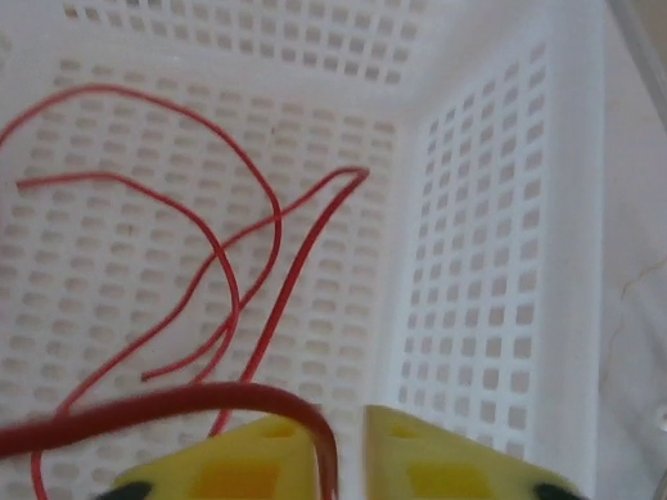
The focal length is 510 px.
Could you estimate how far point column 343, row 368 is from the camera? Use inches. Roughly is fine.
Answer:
Roughly 9 in
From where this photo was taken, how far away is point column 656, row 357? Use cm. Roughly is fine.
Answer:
Roughly 25 cm
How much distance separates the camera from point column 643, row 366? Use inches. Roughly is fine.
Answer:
Roughly 10 in
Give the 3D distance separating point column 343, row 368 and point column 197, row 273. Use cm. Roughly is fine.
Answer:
Roughly 8 cm
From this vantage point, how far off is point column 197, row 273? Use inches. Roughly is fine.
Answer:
Roughly 9 in
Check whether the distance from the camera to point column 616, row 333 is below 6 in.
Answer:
No
